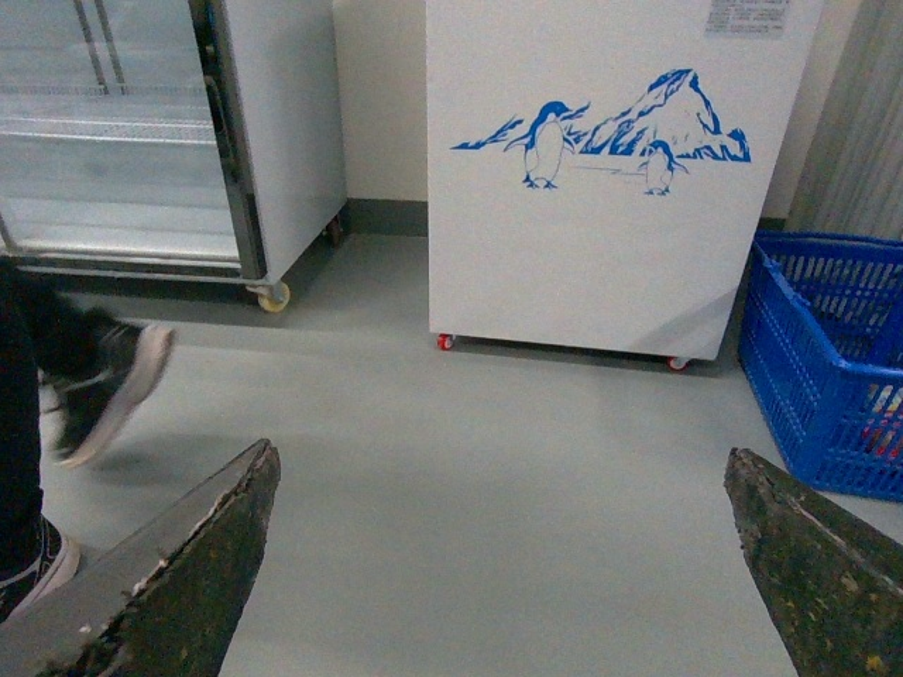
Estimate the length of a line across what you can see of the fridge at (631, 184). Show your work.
Real size ≈ 50.7 cm
Edge pixels: (429, 184), (768, 184)
Size in the image = 768 - 429 = 339 px
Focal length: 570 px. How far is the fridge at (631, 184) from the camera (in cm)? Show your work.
Distance from the camera = focal length * real size / size in the image = 570 * 50.7 / 339 = 85.2 cm
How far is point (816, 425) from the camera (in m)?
0.740
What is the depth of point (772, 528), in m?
0.086
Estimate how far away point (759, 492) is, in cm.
8.9
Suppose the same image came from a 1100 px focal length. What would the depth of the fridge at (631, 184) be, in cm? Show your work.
Distance from the camera = focal length * real size / size in the image = 1100 * 50.7 / 339 = 164.5 cm
